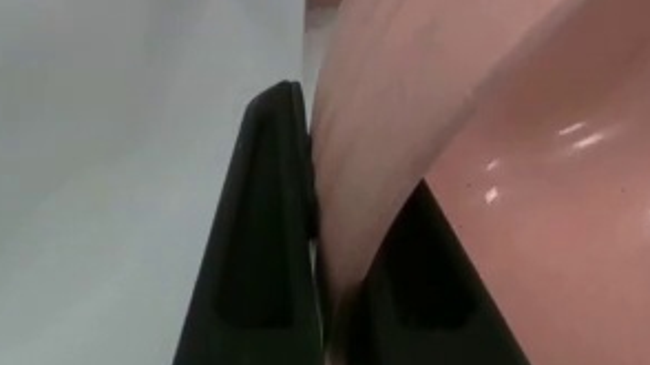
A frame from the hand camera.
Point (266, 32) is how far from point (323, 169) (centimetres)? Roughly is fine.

16 centimetres

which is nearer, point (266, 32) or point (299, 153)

Point (299, 153)

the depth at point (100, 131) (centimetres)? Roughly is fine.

21 centimetres

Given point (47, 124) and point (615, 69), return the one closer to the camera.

Point (615, 69)

